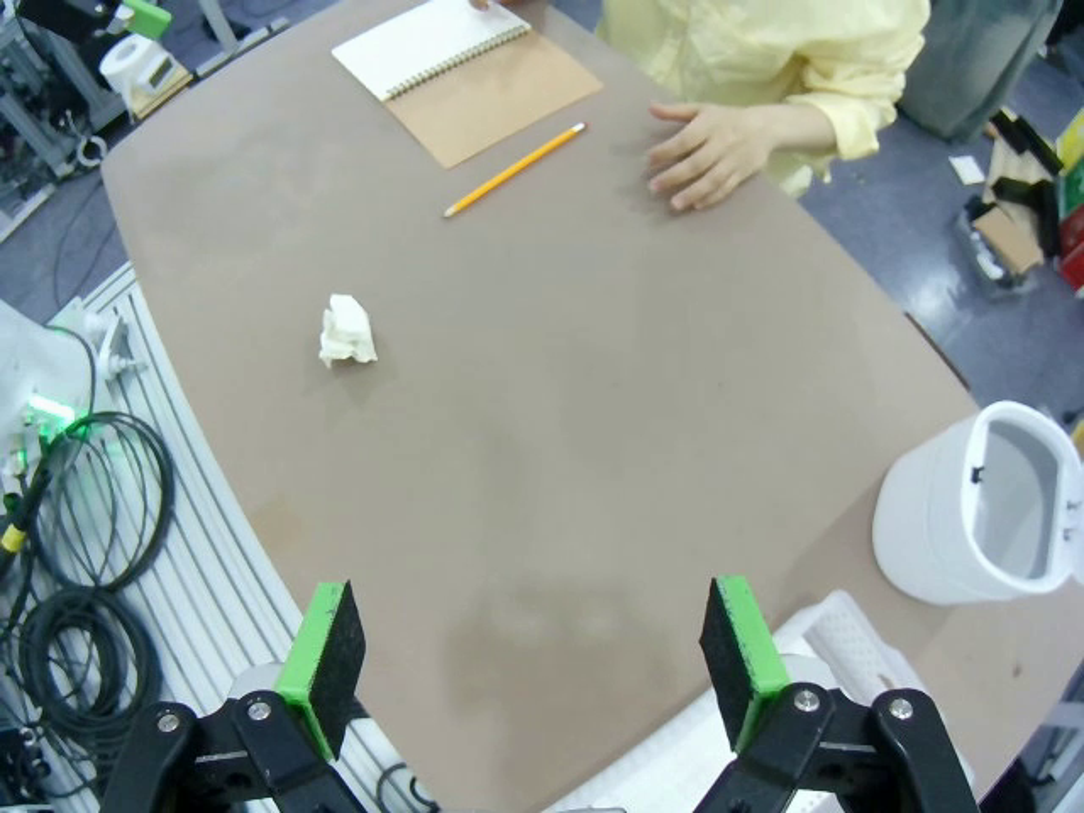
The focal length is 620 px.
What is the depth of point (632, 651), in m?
0.44
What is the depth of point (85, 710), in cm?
52.9
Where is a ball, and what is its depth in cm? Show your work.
Pixel: (349, 332)
Opposite edges: (342, 296), (348, 360)
Apparent size = sqrt((348 - 342)**2 + (360 - 296)**2) = 64 px
Real size ~ 5.4 cm
Depth = focal length * real size / apparent size = 620 * 5.4 / 64 = 52.3 cm
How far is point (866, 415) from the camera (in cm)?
49.3
